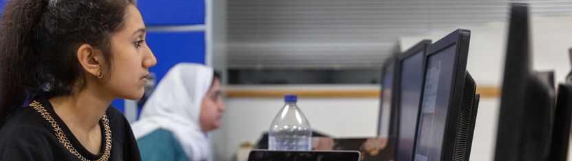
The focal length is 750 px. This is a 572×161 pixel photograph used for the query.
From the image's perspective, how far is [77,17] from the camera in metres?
1.17

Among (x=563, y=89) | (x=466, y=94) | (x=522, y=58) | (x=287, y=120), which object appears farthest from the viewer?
(x=287, y=120)

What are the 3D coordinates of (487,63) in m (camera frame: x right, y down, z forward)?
(0.99, -0.09, 3.70)

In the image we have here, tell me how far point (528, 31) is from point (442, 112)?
261 millimetres

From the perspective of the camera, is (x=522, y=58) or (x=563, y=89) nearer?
(x=522, y=58)

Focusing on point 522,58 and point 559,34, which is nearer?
point 522,58

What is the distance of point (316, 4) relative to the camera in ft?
13.0

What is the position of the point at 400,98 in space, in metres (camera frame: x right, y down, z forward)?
(0.30, 0.05, 1.96)

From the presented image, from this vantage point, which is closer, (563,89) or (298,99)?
(563,89)

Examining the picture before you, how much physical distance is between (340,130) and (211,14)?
40.7 inches

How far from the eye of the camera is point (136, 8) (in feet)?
4.14

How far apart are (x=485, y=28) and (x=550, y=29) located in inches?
12.5

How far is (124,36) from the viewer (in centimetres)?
120

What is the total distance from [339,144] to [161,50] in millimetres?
1761

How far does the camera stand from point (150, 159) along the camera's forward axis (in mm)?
2580

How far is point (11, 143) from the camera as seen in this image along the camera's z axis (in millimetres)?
1066

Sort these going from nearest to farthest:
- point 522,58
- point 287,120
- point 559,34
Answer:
point 522,58 < point 287,120 < point 559,34

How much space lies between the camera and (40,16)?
46.4 inches

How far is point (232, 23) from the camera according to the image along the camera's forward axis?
3.96 metres

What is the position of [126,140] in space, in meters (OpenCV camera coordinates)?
(-0.30, 0.11, 1.39)

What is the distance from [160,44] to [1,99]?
7.29 feet

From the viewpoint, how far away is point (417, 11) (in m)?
3.93

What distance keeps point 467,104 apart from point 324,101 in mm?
2760
